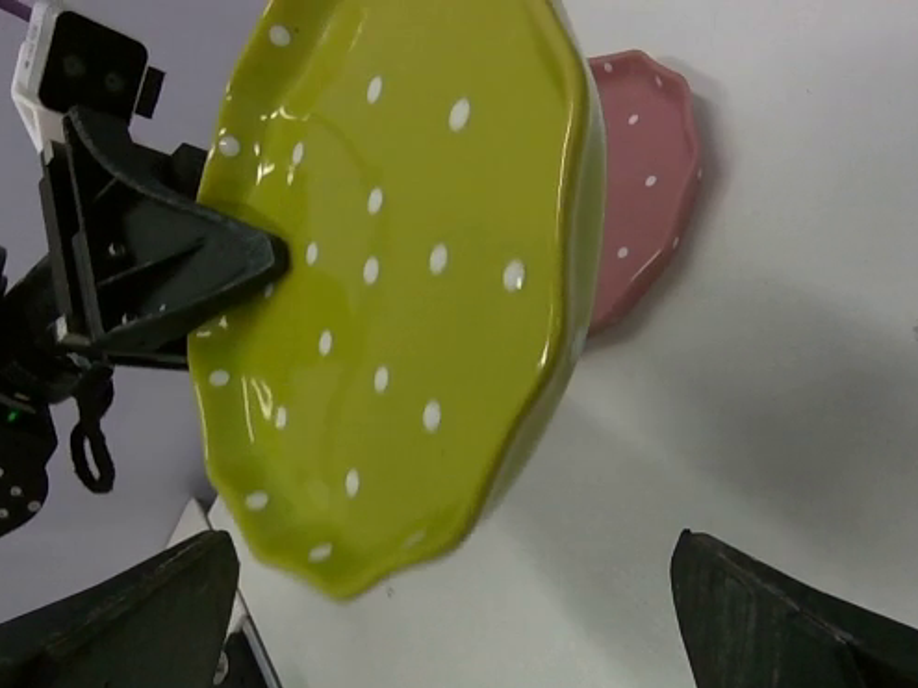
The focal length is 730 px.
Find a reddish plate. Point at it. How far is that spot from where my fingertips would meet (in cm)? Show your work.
Where the fingertips would meet: pixel (450, 544), depth ≈ 14.9 cm
Reddish plate: pixel (655, 171), depth ≈ 41.1 cm
Ahead = object depth − fingertip depth = 41.1 − 14.9 = 26.2 cm
Right of the fingertips ≈ 11.6 cm
Down from the fingertips ≈ -17.3 cm
Straight-line distance = √(ahead² + right² + down²) = √(26.2² + 11.6² + (-17.3)²) = 33.5 cm
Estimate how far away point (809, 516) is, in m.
0.320
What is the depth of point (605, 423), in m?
0.414
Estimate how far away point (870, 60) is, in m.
0.349
